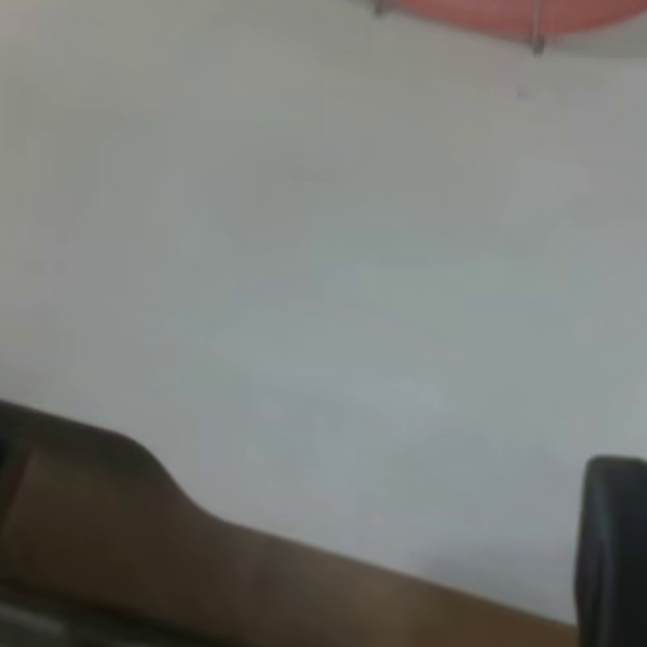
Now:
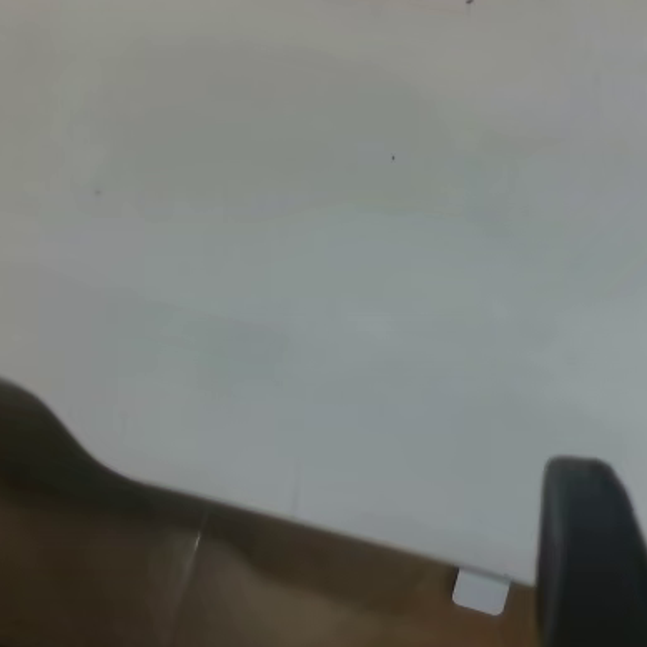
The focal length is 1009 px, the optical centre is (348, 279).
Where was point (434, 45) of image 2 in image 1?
[486, 136]
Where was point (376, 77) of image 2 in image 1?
[434, 165]
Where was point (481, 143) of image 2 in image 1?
[526, 227]
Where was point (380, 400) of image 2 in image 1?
[432, 456]
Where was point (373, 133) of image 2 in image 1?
[430, 217]
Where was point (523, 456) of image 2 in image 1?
[555, 509]
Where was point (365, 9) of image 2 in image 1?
[425, 102]
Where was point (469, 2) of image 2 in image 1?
[519, 95]
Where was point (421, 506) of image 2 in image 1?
[466, 550]
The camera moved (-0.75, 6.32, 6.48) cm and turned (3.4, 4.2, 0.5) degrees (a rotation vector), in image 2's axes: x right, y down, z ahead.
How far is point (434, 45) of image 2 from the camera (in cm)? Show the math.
Match in image 1: (486, 136)
Lens distortion: small
Corrected for the turn = (486, 136) rotated by (-3.4, -4.2, -0.5) degrees = (410, 197)
Shift in y = 197 − 45 = 152 px
Pixels from centre = 197 − 279 = -82 px
Depth = (focal length × move down − pixels from centre × move ahead) / shift = (1009 × 6.32 − (-82) × 6.48) / 152 = (6376.88 − (-531.36)) / 152 = 6908.24 / 152 = 45.4 cm
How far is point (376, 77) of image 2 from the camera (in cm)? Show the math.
Match in image 1: (434, 165)
Lens distortion: small
Corrected for the turn = (434, 165) rotated by (-3.4, -4.2, -0.5) degrees = (359, 225)
Shift in y = 225 − 77 = 148 px
Pixels from centre = 225 − 279 = -54 px
Depth = (focal length × move down − pixels from centre × move ahead) / shift = (1009 × 6.32 − (-54) × 6.48) / 148 = (6376.88 − (-349.92)) / 148 = 6726.8 / 148 = 45.5 cm
